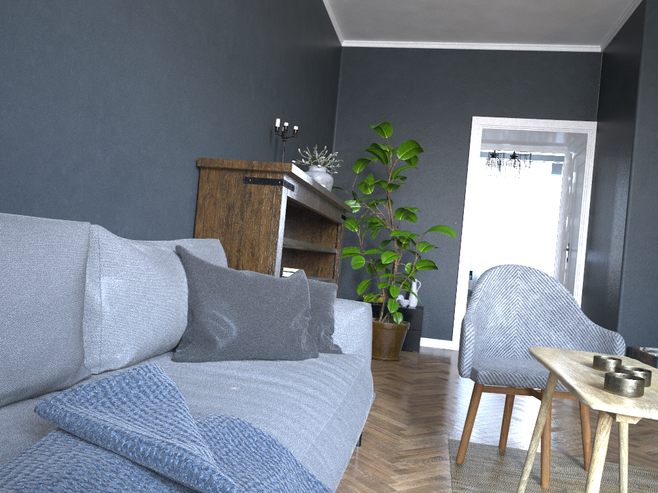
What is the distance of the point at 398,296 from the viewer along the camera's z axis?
212 inches

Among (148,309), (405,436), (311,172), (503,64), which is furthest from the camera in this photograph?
(503,64)

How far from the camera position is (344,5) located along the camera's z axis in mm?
5013

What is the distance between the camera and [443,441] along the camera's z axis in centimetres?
251

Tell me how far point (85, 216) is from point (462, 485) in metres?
1.59

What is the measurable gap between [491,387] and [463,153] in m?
3.72

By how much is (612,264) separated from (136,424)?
4424 mm

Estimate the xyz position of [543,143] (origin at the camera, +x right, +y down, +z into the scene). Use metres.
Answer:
(2.32, -1.22, 6.18)

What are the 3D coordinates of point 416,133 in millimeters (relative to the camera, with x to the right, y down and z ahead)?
(867, -1220, 5673)

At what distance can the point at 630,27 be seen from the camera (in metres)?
4.59

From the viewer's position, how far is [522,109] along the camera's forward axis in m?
5.49

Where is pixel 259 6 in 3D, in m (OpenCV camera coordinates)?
(-0.40, -1.45, 3.31)

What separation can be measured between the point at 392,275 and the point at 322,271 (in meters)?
0.55

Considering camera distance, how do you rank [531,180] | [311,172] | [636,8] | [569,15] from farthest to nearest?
1. [531,180]
2. [569,15]
3. [636,8]
4. [311,172]

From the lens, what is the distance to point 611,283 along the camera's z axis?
4465mm

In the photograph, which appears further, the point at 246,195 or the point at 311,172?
the point at 311,172

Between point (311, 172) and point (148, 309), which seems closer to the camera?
point (148, 309)

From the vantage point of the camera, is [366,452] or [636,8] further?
[636,8]

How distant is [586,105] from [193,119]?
13.8 feet

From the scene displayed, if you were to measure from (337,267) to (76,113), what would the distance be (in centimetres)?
273

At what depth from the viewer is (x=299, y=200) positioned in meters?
2.92

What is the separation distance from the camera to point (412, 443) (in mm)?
2447

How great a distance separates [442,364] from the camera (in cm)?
460
